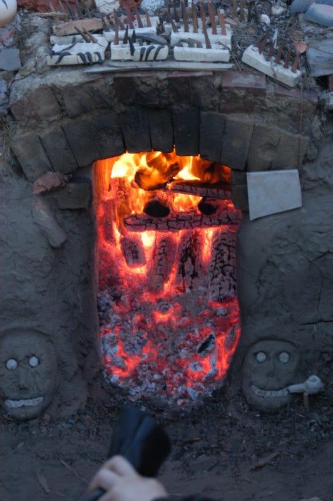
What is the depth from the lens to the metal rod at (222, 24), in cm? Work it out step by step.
Opposite edges: (219, 10), (223, 35)
Real span across the line of sight ~ 14.8 cm
Apparent span = sqrt((223 - 219)**2 + (35 - 10)**2) = 25 px
Focal length ~ 670 px
Depth = focal length * real span / apparent span = 670 * 14.8 / 25 = 396.6 cm
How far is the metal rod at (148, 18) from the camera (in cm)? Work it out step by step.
Opposite edges: (146, 9), (148, 27)
Real span across the line of sight ~ 11.2 cm
Apparent span = sqrt((148 - 146)**2 + (27 - 9)**2) = 18 px
Depth = focal length * real span / apparent span = 670 * 11.2 / 18 = 416.9 cm
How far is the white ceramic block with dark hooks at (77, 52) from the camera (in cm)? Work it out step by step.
Opposite edges: (50, 51), (106, 49)
Real span across the line of sight ~ 32.6 cm
Apparent span = sqrt((106 - 50)**2 + (51 - 49)**2) = 56 px
Depth = focal length * real span / apparent span = 670 * 32.6 / 56 = 390.0 cm
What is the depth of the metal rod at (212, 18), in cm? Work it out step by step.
Opposite edges: (211, 2), (213, 34)
Real span across the line of sight ~ 19.0 cm
Apparent span = sqrt((213 - 211)**2 + (34 - 2)**2) = 32 px
Depth = focal length * real span / apparent span = 670 * 19.0 / 32 = 397.8 cm
